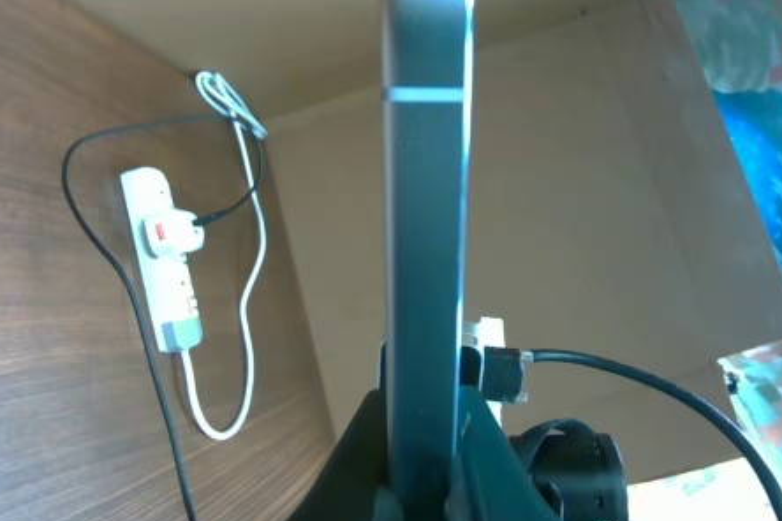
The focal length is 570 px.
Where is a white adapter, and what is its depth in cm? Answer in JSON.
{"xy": [166, 233], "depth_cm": 59.1}
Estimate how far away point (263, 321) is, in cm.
85.5
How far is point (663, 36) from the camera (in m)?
0.954
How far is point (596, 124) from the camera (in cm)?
95.7
